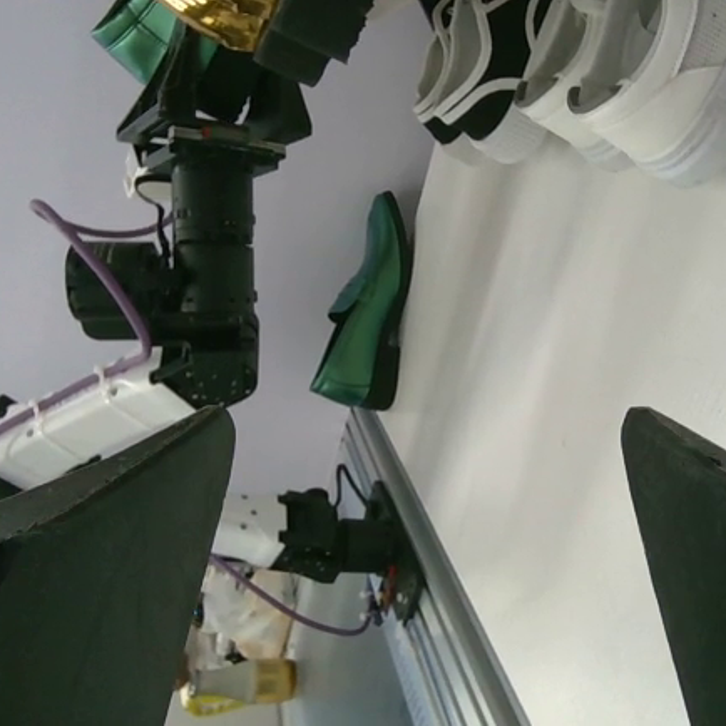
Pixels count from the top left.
(1) Suppose the sole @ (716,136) and a cup placed at the exact middle of the image trade positions. Which way does the cup travel, right or left?
Solution: right
(2) Which direction, right or left, would you tug the sole to get it nearer the middle of the image?
Solution: left
